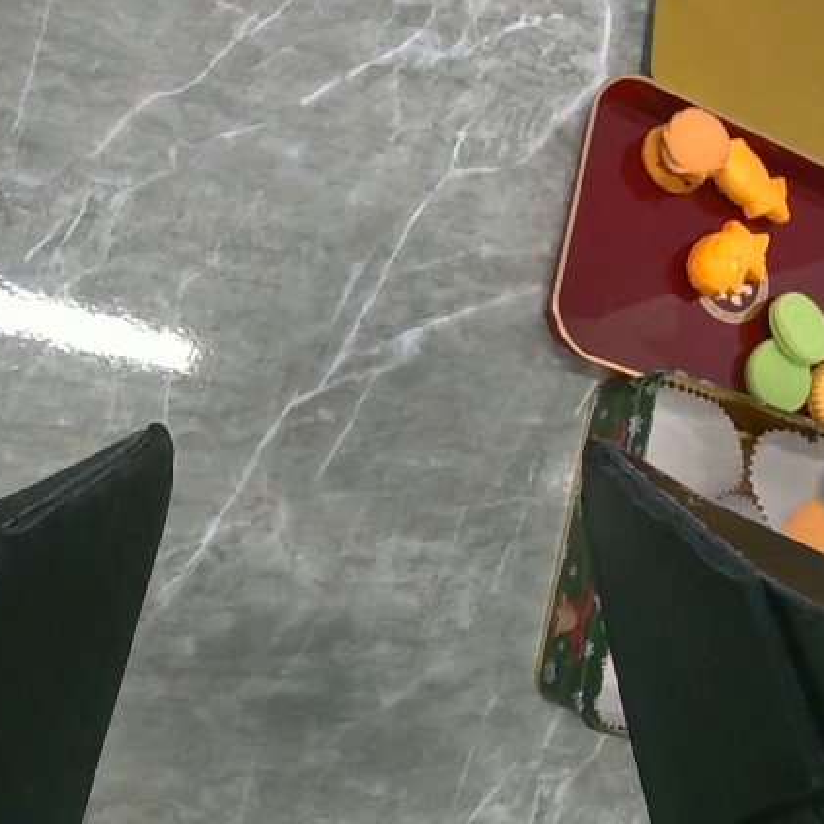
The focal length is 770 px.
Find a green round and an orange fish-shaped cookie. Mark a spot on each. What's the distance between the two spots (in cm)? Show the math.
Green round: at (799, 322), depth ≈ 44.4 cm
Orange fish-shaped cookie: at (729, 258), depth ≈ 42.7 cm
Offset in the image plane ≈ 6.0 cm
Depth offset = 44.4 − 42.7 = 1.7 cm
Distance = √(offset in the image plane² + depth offset²) = √(6.0² + 1.7²) = 6.2 cm
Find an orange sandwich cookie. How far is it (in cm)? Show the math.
Location: (686, 150)
Opposite edges: (651, 174), (722, 126)
Apparent size = √((722 − 651)² + (174 − 126)²) = 86 px
Actual size ≈ 4.6 cm
Distance from the camera = focal length × actual size / apparent size = 770 × 4.6 / 86 = 41.2 cm
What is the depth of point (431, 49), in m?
0.41
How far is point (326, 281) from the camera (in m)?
0.37
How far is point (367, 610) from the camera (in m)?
0.36
